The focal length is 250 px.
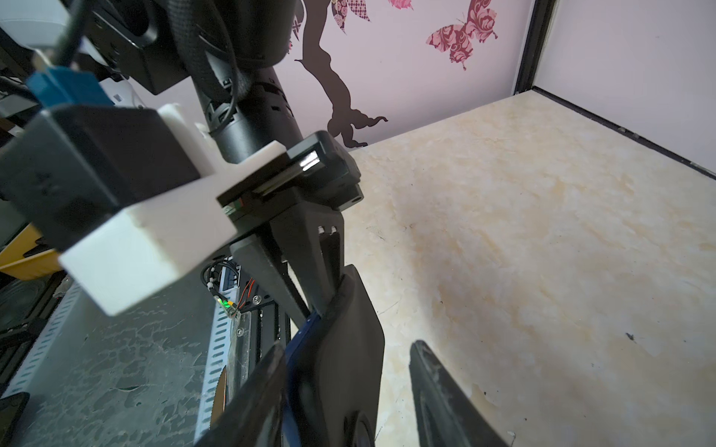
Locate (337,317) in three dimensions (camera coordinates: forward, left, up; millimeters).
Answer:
(128, 11, -44)

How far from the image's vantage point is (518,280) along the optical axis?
1.232 feet

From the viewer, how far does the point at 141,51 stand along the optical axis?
0.458 ft

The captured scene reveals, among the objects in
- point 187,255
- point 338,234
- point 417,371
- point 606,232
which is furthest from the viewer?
point 606,232

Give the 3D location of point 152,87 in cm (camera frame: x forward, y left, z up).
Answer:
(16.1, 14.0, 8.6)

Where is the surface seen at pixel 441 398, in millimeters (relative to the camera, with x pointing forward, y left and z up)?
(69, -22, -43)

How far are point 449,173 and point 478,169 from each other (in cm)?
5.7

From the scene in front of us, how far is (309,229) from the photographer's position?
129mm

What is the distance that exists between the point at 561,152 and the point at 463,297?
0.376 metres

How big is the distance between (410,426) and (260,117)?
1.095 ft

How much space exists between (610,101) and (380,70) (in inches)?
19.84

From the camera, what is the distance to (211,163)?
8.4 centimetres

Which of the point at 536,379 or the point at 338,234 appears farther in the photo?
the point at 536,379

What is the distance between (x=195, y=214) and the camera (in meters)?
0.071

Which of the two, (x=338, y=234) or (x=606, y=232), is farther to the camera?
(x=606, y=232)

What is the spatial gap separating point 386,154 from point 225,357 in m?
0.508

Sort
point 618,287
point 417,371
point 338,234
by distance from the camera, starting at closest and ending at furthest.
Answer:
point 417,371 → point 338,234 → point 618,287

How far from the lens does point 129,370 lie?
1.283ft

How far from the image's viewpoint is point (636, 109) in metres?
0.517

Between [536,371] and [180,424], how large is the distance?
0.449 metres

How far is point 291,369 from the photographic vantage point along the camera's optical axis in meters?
0.098

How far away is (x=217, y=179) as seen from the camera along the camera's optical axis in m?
0.084

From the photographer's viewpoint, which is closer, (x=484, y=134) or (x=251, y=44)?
(x=251, y=44)
